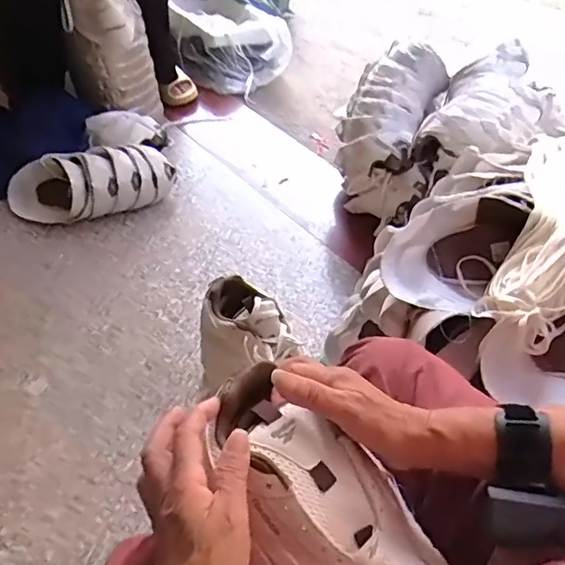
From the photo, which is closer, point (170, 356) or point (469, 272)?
point (469, 272)

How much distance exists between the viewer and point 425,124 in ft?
3.399

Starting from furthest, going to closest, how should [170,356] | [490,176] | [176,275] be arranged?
[176,275]
[170,356]
[490,176]

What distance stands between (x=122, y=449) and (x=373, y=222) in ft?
2.359

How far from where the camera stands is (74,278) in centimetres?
112.0

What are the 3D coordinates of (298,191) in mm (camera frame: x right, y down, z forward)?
(47, -258, 1482)

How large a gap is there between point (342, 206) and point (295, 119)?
47.9 centimetres

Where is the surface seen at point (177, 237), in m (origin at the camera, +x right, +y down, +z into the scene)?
(-0.240, -0.105, 1.224)

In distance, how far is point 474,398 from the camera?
48.3cm

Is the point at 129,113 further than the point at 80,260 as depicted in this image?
Yes

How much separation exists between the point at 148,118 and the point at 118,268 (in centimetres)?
44.0

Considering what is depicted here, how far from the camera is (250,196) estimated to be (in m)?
1.341

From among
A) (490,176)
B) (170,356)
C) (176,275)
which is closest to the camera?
(490,176)

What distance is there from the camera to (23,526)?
2.656ft

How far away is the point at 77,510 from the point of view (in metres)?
0.823

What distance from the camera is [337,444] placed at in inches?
16.04

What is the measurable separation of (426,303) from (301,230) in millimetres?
578

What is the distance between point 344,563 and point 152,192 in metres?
1.017

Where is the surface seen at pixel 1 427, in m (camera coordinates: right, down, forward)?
(-0.469, 0.242, 0.916)

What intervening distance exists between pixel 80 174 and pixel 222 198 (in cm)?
32.8

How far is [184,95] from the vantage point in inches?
63.31

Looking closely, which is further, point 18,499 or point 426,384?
point 18,499

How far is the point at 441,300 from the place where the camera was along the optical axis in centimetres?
70.2
